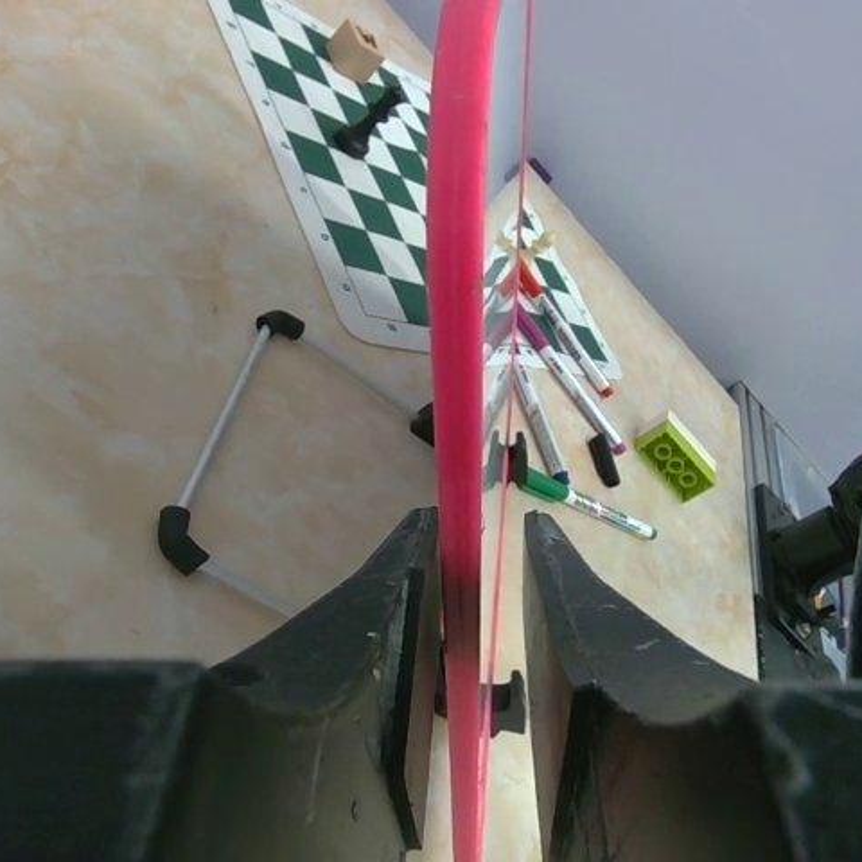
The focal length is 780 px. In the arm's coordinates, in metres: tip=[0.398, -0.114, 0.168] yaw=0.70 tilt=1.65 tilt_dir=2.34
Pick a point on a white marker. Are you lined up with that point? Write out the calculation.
White marker: at (555, 466)
Going straight down, the gripper lands at: (142, 779)
Offset right in the image ≈ 0.201 m
Offset up in the image ≈ 0.256 m
Image right, in the arm's axes = (cos(yaw), sin(yaw)) = (cos(0.70), sin(0.70)) = (0.765, 0.644)
Image up, in the arm's axes = (-sin(yaw), cos(yaw)) = (-0.644, 0.765)
Move = offset right × image right + offset up × image up = 0.201 × (0.765, 0.644) + 0.256 × (-0.644, 0.765) = (-0.011, 0.325) m
Target = tip + move = (0.398, -0.114) + (-0.011, 0.325) = (0.387, 0.211) m
Length of the move = √((-0.011)² + 0.325²) = 0.325 m
Lined up (within 0.02 m)? 0.325 ≥ 0.02, so no
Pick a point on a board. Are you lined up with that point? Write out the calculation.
Board: at (354, 196)
Going straight down, the gripper lands at: (142, 779)
Offset right in the image ≈ 0.020 m
Offset up in the image ≈ 0.387 m
Image right, in the arm's axes = (cos(yaw), sin(yaw)) = (cos(0.70), sin(0.70)) = (0.765, 0.644)
Image up, in the arm's axes = (-sin(yaw), cos(yaw)) = (-0.644, 0.765)
Move = offset right × image right + offset up × image up = 0.020 × (0.765, 0.644) + 0.387 × (-0.644, 0.765) = (-0.234, 0.309) m
Target = tip + move = (0.398, -0.114) + (-0.234, 0.309) = (0.164, 0.195) m
Length of the move = √((-0.234)² + 0.309²) = 0.388 m
Lined up (within 0.02 m)? 0.388 ≥ 0.02, so no
